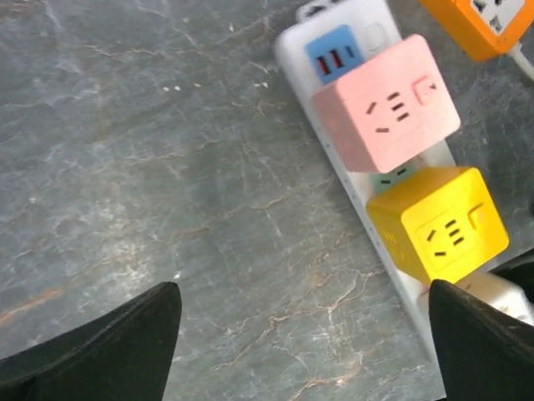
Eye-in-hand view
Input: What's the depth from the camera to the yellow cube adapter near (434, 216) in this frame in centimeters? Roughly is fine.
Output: 26 centimeters
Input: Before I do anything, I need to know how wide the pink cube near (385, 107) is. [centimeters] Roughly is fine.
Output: 7 centimeters
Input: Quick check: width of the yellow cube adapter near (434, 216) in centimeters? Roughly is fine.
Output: 7 centimeters
